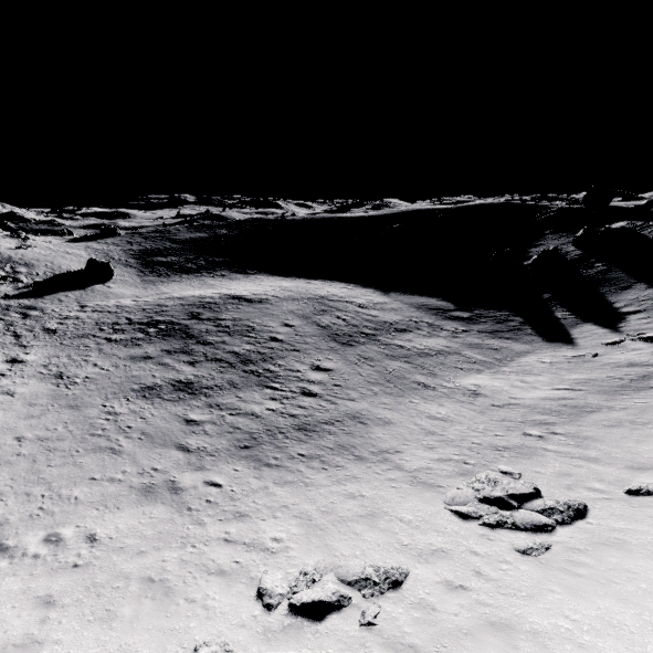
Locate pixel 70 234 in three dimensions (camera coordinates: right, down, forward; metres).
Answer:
(-48.73, -17.28, 66.32)

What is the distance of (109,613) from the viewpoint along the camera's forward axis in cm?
735

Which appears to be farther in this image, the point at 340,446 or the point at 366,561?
the point at 340,446

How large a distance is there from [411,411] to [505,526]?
8.22 metres

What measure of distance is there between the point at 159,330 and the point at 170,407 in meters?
11.9

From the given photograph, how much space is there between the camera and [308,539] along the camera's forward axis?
966 cm

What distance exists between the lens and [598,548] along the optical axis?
8526 millimetres

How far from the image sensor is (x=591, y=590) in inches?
286

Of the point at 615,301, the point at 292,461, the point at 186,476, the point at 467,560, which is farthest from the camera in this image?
the point at 615,301

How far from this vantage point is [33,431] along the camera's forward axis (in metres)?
15.2

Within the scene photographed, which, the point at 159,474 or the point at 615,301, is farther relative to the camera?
the point at 615,301

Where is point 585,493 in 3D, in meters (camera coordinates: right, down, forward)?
(7.92, 5.14, 10.93)

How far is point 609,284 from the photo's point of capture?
99.7 ft

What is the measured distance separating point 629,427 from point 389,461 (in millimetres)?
9493

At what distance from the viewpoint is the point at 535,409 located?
16.9 meters

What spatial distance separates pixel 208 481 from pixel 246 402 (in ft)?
19.5

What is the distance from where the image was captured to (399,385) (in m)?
20.7

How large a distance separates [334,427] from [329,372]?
18.5 feet

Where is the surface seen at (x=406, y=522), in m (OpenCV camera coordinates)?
(2.31, 5.72, 10.21)

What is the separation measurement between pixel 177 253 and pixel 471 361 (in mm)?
49904

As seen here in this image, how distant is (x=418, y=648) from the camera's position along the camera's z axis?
649cm

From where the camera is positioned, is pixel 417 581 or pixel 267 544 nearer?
pixel 417 581

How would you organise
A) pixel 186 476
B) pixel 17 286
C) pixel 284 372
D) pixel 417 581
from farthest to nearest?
1. pixel 17 286
2. pixel 284 372
3. pixel 186 476
4. pixel 417 581
